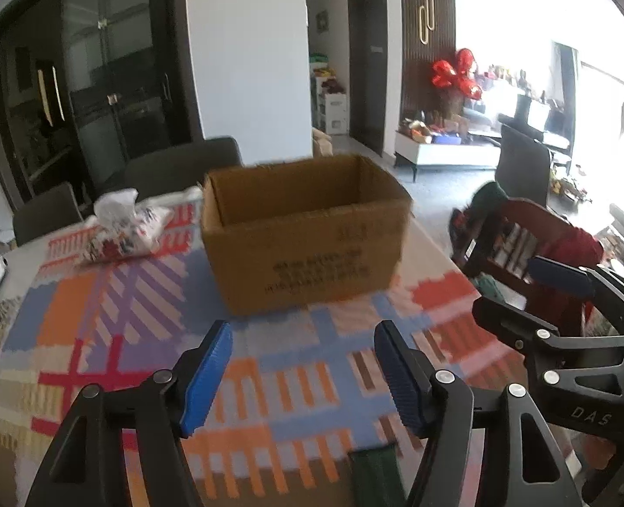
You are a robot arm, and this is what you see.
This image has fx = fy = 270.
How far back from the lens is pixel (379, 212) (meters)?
0.28
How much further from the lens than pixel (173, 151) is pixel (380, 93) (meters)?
1.88
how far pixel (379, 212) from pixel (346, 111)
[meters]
3.59
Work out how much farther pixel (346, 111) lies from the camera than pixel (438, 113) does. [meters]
1.12
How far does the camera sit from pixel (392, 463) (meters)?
0.19
